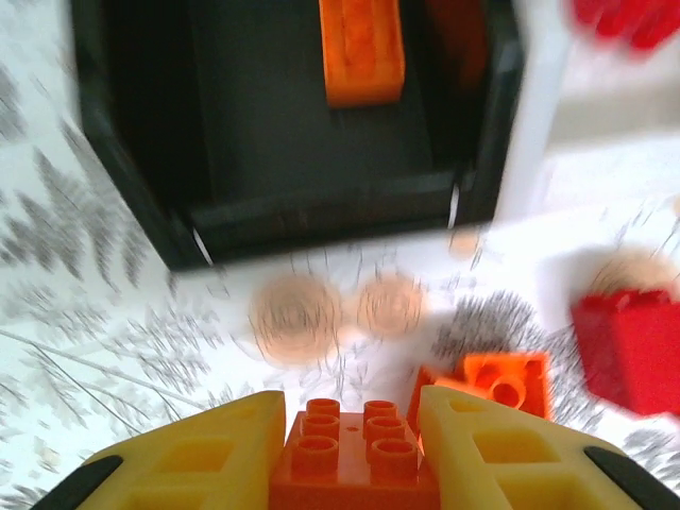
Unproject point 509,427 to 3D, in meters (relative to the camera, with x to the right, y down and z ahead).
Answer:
(0.029, 0.030, 0.071)

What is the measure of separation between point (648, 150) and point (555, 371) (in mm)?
94

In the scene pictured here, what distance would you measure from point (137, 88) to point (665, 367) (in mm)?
200

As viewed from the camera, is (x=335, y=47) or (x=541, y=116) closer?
(x=541, y=116)

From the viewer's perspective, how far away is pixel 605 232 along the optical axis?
0.18 metres

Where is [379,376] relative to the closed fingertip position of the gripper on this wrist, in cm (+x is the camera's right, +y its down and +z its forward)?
(1.4, 1.8, 8.4)

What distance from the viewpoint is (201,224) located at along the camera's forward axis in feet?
0.46

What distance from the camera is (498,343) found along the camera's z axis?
0.583 feet

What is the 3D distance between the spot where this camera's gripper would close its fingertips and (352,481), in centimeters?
2.4

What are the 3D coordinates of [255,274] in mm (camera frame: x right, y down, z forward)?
(-39, 8, 182)

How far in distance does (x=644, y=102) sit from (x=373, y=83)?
124 mm

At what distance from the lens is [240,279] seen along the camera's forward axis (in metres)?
0.18

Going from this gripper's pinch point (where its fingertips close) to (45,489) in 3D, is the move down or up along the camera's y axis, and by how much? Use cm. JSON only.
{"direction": "down", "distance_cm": 6.6}

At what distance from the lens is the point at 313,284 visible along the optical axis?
181 millimetres

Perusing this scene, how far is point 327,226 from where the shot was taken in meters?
0.14

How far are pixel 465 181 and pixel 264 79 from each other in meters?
0.11

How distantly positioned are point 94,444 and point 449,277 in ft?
0.56

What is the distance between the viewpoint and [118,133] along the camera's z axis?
111 millimetres

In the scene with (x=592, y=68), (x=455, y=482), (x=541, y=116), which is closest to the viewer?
(x=455, y=482)

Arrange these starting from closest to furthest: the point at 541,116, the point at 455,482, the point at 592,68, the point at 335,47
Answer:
the point at 455,482
the point at 541,116
the point at 335,47
the point at 592,68

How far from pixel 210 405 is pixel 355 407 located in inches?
2.46

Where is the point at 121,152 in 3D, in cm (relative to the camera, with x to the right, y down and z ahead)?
(-6.2, -2.9, 11.4)

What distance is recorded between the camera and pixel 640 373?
14.5 cm

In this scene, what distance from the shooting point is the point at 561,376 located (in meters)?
0.18

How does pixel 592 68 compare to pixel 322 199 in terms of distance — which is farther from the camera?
pixel 592 68

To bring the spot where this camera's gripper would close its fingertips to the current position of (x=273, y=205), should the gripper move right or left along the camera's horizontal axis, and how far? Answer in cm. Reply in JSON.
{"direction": "left", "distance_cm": 2.5}

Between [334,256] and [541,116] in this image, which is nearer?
[541,116]
